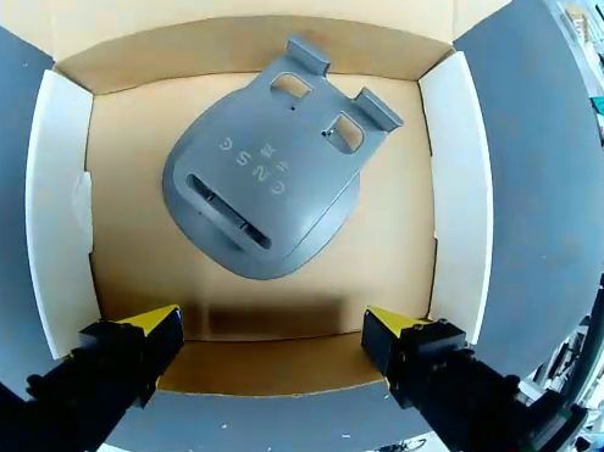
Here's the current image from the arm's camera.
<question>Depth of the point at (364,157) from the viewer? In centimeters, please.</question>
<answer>I'd say 9.9 cm.</answer>
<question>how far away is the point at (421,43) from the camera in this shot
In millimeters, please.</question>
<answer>It's roughly 86 mm from the lens.</answer>
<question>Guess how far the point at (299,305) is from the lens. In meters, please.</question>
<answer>0.115 m or so.</answer>
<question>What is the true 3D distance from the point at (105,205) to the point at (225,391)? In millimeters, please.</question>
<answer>Just about 102 mm.</answer>
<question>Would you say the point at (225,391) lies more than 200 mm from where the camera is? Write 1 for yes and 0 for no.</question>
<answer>0</answer>
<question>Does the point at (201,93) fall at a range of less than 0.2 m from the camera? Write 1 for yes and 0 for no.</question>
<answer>1</answer>
